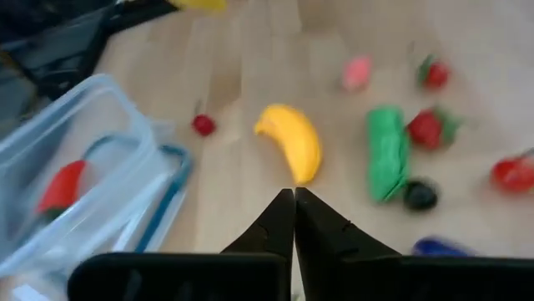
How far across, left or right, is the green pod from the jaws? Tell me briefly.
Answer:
Something like 83 mm right.
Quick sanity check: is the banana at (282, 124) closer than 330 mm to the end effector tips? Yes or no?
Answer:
Yes.
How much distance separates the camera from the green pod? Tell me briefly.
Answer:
Somewhere near 211 mm.
